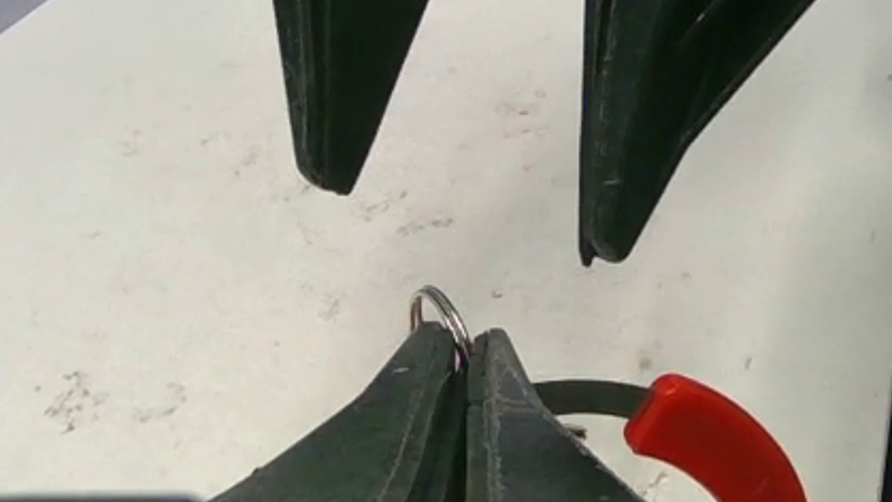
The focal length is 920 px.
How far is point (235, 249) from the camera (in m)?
0.495
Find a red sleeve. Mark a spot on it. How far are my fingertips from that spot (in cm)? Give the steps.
Where the fingertips would meet: at (465, 344), depth ~ 14.9 cm
Red sleeve: at (712, 441), depth ~ 17.0 cm
Ahead = object depth - fingertip depth = 17.0 - 14.9 = 2.1 cm
Right of the fingertips ~ 4.5 cm
Down from the fingertips ~ 2.0 cm
Straight-line distance = sqrt(ahead**2 + right**2 + down**2) = sqrt(2.1**2 + 4.5**2 + 2.0**2) = 5.4 cm
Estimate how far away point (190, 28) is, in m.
0.707
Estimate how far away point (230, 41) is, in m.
0.680
